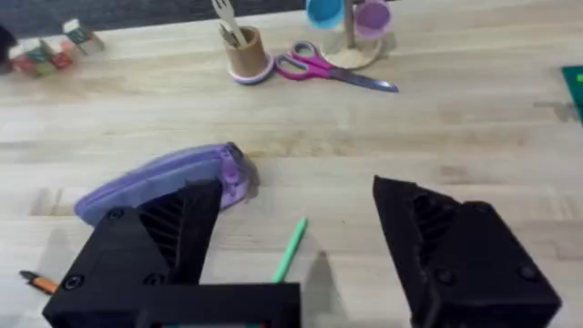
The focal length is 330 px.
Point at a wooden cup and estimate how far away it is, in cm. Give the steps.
Location: (243, 50)
Edge pixels: (229, 58), (261, 47)
Size in the image = sqrt((261 - 229)**2 + (58 - 47)**2) = 34 px
Real size ~ 5.3 cm
Depth = focal length * real size / size in the image = 330 * 5.3 / 34 = 51.4 cm
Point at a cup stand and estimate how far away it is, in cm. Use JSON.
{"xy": [351, 26], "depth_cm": 50.7}
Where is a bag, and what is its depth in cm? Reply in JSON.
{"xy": [164, 182], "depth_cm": 39.4}
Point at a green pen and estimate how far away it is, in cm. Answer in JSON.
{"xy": [291, 248], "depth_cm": 41.1}
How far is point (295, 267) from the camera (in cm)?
40.6
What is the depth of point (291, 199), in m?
0.45
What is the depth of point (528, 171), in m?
0.41
